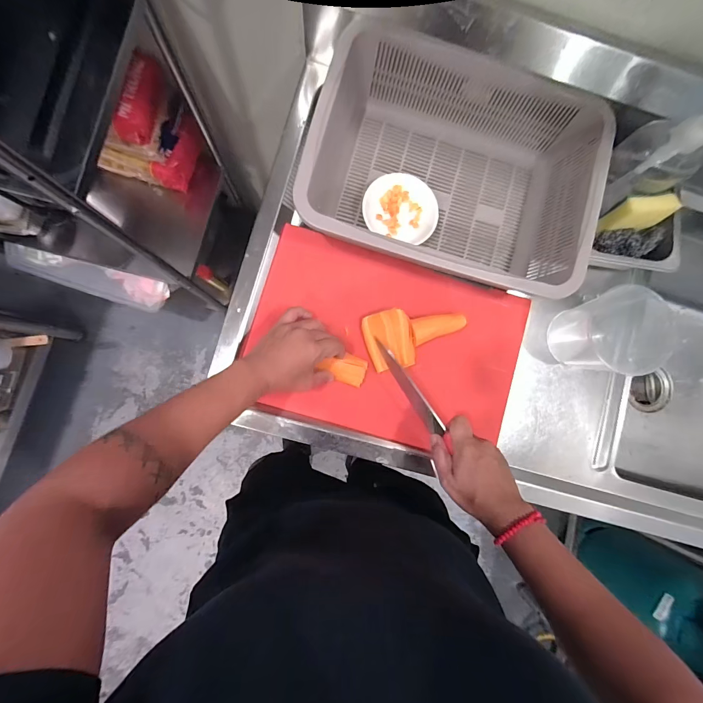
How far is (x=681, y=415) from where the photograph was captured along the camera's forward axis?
80.2cm

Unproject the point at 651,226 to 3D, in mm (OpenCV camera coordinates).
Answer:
(430, -179, 497)

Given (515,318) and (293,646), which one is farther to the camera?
(515,318)

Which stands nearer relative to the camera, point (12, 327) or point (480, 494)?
point (480, 494)

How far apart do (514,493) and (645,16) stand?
75.2cm

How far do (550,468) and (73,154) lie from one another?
857 millimetres

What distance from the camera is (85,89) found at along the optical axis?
1.656ft

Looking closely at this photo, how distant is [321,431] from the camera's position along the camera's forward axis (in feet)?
1.637

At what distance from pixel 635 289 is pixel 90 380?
1.490m

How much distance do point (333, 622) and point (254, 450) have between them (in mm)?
1049

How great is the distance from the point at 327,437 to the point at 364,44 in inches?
20.96

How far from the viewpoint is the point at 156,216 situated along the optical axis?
1.104 meters

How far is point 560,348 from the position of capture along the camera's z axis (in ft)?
1.780

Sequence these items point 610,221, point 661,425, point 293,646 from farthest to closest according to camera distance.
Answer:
point 661,425, point 610,221, point 293,646

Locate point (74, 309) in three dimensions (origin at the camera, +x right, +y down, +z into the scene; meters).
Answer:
(-1.040, -0.158, 1.305)

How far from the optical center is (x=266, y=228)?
1.678 ft

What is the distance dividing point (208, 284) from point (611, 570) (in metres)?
1.614

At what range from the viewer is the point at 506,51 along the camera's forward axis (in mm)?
446

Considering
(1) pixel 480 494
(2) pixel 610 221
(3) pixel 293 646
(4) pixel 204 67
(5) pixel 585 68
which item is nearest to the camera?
(3) pixel 293 646

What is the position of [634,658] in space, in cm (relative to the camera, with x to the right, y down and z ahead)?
(23.0, 25.1, 28.3)

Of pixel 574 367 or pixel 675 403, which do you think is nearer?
pixel 574 367

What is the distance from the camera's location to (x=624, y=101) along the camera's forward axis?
47.3 cm

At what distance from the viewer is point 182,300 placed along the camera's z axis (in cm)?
126.0
